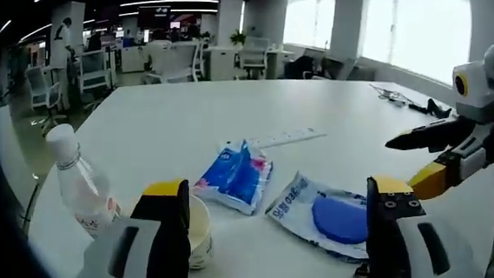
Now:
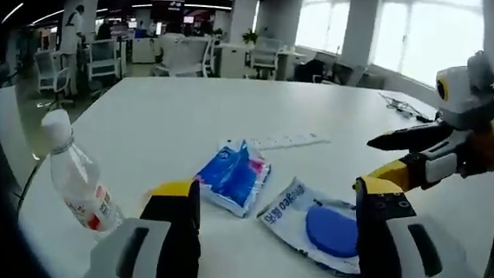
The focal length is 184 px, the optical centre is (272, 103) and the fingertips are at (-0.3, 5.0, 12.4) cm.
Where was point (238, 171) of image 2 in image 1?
[242, 171]
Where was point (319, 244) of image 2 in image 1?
[328, 233]
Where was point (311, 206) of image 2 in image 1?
[315, 198]
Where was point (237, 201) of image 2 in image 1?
[244, 199]
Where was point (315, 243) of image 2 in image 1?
[324, 233]
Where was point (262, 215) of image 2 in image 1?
[270, 210]
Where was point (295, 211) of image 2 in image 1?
[301, 204]
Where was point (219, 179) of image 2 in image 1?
[224, 180]
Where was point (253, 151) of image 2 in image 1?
[254, 150]
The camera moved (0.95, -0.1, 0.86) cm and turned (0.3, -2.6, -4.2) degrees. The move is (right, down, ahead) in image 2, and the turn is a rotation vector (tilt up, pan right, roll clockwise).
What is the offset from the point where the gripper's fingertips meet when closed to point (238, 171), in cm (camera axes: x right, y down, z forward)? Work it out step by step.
Same point in image 1: (242, 171)
Lens distortion: small
Without the rotation = (242, 171) rotated by (-0.3, 2.6, 4.2) degrees = (246, 170)
Disparity in x = 246 − 238 = 8 px, too small to triangulate
Depth by eye ≈ 28.3 cm
Right of the camera ≈ -5.6 cm
Down from the camera ≈ 11.2 cm
Offset = (right, down, depth) − fingertips = (-5.6, 11.2, 28.3) − (-0.3, 5.0, 12.4) = (-5.3, 6.2, 15.9) cm
If I closed now, would that point be between the fingertips? no
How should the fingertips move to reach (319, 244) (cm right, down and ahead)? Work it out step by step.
Same point in image 1: (328, 233)
Lens distortion: too large to triangulate
Depth by eye ≈ 18.0 cm
Right of the camera ≈ 6.1 cm
Down from the camera ≈ 18.2 cm
Offset = (right, down, depth) − fingertips = (6.1, 18.2, 18.0) − (-0.3, 5.0, 12.4) = (6.4, 13.2, 5.6) cm
If I closed now, would that point be between the fingertips? no
